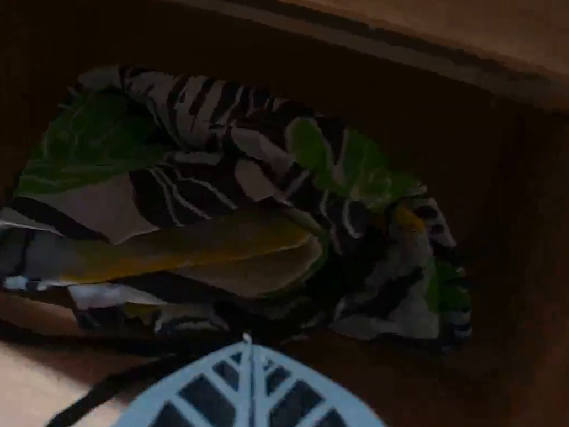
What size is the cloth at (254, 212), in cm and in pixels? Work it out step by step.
Real size ≈ 22.1 cm
Edges: (15, 186), (449, 234)
Apparent size = √((449 − 15)² + (234 − 186)²) = 437 px
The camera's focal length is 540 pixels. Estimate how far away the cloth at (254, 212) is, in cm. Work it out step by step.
Distance = focal length × real size ÷ apparent size = 540 × 22.1 ÷ 437 = 27.3 cm
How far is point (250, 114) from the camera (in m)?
0.289
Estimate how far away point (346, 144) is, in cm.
25.6
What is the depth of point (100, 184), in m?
0.280
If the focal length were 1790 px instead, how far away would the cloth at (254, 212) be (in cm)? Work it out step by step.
Distance = focal length × real size ÷ apparent size = 1790 × 22.1 ÷ 437 = 90.5 cm
